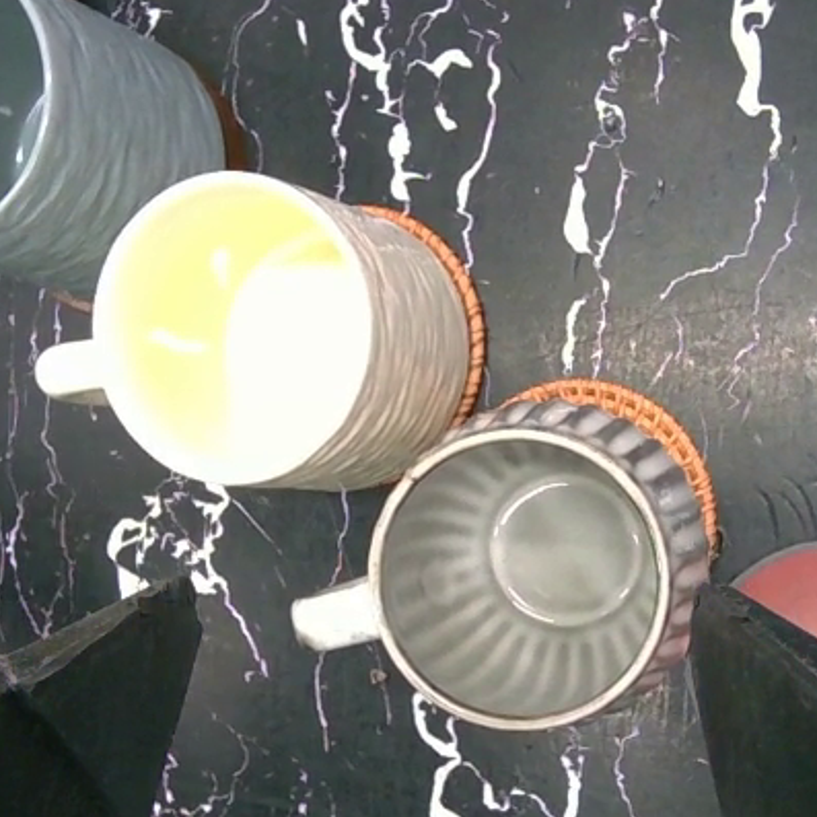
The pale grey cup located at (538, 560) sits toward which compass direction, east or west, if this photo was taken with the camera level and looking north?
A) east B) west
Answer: A) east
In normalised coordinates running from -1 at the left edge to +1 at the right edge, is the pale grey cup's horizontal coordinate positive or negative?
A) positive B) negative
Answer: A) positive
